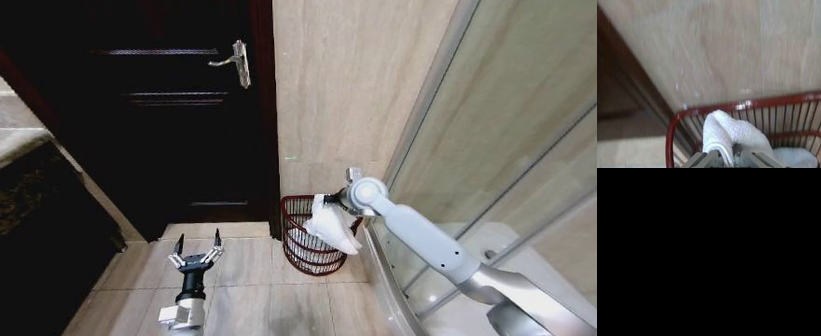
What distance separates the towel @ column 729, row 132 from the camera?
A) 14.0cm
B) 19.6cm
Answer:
B
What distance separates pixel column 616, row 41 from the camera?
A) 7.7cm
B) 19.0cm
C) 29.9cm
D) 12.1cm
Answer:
C
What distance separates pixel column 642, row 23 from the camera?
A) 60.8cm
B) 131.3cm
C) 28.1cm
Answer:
C
